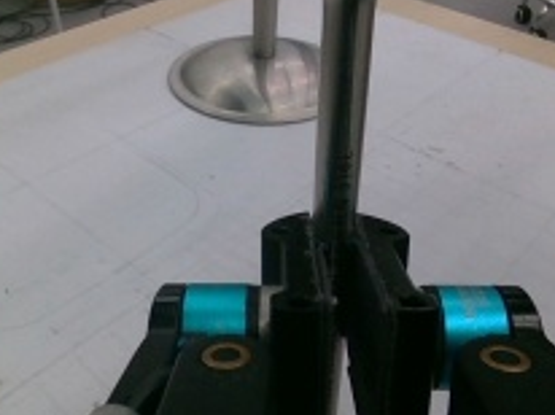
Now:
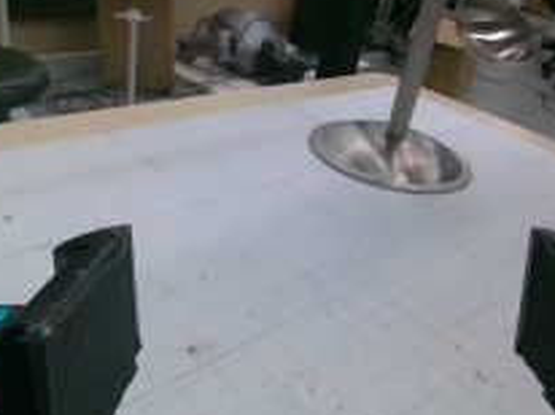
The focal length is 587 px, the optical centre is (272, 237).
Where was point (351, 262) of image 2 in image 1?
[188, 235]
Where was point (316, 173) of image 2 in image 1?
[169, 119]
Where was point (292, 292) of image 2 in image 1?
[109, 290]
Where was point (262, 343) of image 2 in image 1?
[61, 367]
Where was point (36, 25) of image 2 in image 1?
out of view
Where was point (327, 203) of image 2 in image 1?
[174, 158]
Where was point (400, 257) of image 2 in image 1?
[248, 216]
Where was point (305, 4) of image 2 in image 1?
out of view
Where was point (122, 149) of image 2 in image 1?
out of view
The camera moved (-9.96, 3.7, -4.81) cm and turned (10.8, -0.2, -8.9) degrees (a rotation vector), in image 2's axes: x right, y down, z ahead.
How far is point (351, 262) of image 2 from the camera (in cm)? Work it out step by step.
In image 1: (188, 235)
Lens distortion: small
With the camera's turn undone = (188, 235) rotated by (-10.8, 0.2, 8.9) degrees = (181, 333)
Disparity in x = 181 − 351 = -170 px
Pixels from centre = 181 − 272 = -91 px
Depth = (focal length × move right − pixels from centre × move ahead) / disparity = (587 × (-9.96) − (-91) × (-4.81)) / (-170) = (-5846.52 − 437.71) / (-170) = -6284.23 / (-170) = 37.0 cm
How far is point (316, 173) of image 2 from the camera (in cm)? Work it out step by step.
In image 1: (169, 119)
Lens distortion: small
With the camera's turn undone = (169, 119) rotated by (-10.8, 0.2, 8.9) degrees = (184, 217)
Disparity in x = 184 − 316 = -132 px
Pixels from centre = 184 − 272 = -88 px
Depth = (focal length × move right − pixels from centre × move ahead) / disparity = (587 × (-9.96) − (-88) × (-4.81)) / (-132) = (-5846.52 − 423.28) / (-132) = -6269.8 / (-132) = 47.5 cm
